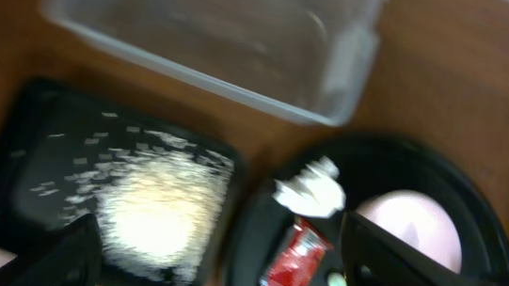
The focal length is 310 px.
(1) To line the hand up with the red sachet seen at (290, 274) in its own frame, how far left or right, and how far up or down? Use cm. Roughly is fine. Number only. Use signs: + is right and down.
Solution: (8, 25)
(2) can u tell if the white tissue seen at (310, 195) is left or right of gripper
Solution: right
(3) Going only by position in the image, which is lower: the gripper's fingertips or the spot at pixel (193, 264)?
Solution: the spot at pixel (193, 264)
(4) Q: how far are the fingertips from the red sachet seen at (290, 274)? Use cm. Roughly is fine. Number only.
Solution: 31
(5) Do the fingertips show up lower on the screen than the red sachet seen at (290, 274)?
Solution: no
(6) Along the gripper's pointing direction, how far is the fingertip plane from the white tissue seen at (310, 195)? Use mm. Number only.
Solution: 205
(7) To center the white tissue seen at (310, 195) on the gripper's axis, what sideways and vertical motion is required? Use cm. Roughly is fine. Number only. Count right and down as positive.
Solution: (10, 16)
